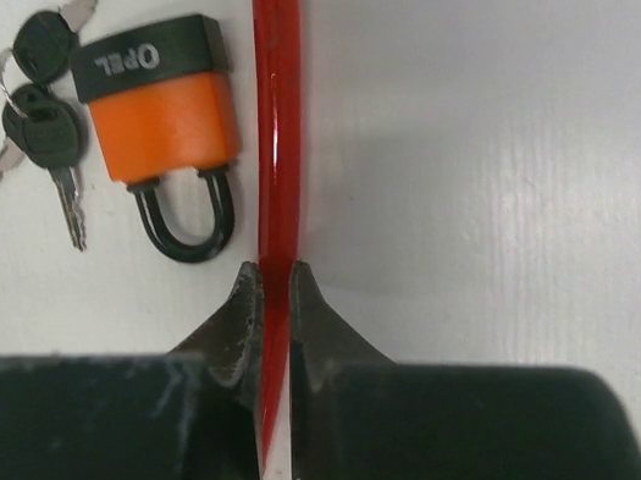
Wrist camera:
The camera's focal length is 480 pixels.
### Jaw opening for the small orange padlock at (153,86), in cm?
My estimate is 4.1cm.

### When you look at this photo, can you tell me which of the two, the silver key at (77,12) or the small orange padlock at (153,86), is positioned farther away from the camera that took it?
The silver key sits farther back.

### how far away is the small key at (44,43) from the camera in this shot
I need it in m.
Maybe 0.160m.

